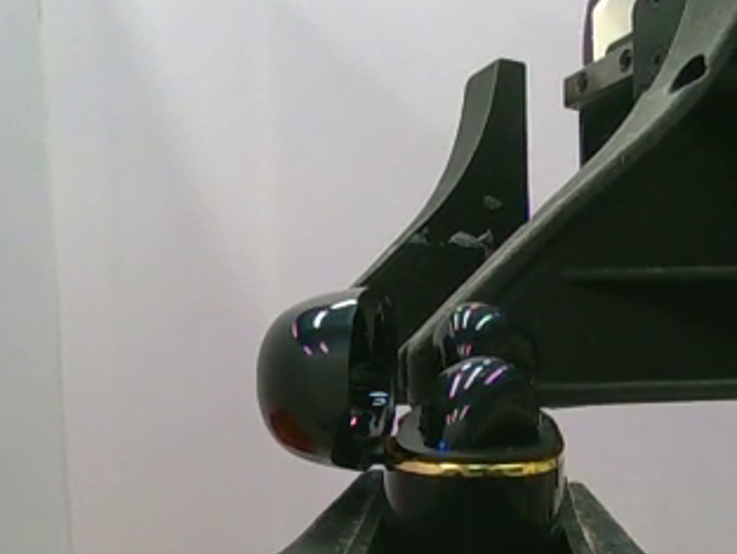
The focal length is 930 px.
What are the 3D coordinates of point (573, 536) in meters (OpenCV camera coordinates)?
(0.025, 0.032, 0.110)

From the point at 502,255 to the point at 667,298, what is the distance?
3.4 centimetres

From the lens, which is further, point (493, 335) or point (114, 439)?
point (114, 439)

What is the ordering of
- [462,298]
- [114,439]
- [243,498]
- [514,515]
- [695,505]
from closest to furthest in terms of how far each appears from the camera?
1. [514,515]
2. [462,298]
3. [695,505]
4. [243,498]
5. [114,439]

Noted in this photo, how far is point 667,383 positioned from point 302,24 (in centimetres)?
74.1

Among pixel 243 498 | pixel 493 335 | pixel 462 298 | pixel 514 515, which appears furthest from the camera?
pixel 243 498

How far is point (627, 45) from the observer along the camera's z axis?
0.810 ft

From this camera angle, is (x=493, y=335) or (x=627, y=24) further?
(x=627, y=24)

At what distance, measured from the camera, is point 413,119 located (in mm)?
821

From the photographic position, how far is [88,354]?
0.965m

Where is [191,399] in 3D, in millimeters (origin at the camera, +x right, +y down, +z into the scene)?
(-170, 121, 919)

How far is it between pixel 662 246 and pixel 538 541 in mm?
87

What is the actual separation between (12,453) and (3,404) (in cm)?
4.9

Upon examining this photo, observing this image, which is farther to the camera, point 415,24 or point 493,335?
point 415,24

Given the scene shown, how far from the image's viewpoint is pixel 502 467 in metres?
0.102

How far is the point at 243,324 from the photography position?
2.931ft

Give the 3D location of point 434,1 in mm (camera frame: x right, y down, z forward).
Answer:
(58, -231, 812)

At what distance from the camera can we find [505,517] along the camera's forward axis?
0.103m

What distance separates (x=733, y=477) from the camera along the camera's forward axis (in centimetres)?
71.7

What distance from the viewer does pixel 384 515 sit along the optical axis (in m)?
0.121

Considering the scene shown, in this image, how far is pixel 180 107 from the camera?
91.5cm

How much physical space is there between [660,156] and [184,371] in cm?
78.9

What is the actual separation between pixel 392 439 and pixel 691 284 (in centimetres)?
8.9
